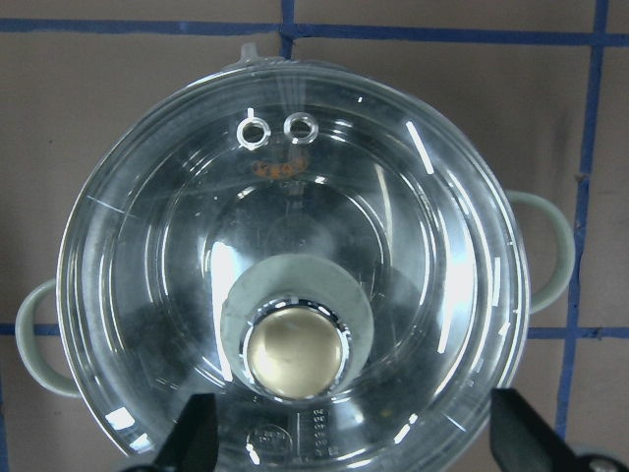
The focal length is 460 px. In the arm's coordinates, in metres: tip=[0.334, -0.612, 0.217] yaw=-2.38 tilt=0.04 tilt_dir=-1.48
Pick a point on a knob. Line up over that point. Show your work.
Knob: pixel (296, 352)
Where the gripper would land: (344, 376)
Error right in the image: about -0.019 m
Error up in the image: about 0.011 m
Image right, in the arm's axes = (cos(yaw), sin(yaw)) = (cos(-2.38), sin(-2.38)) = (-0.724, -0.690)
Image up, in the arm's axes = (-sin(yaw), cos(yaw)) = (0.690, -0.724)
Move = error right * image right + error up * image up = -0.019 * (-0.724, -0.690) + 0.011 * (0.690, -0.724) = (0.021, 0.005) m
New position = tip + move = (0.334, -0.612) + (0.021, 0.005) = (0.355, -0.607) m
Distance to move = sqrt(0.021^2 + 0.005^2) = 0.022 m
Lined up before the move (within 0.02 m)? 0.022 >= 0.02, so no
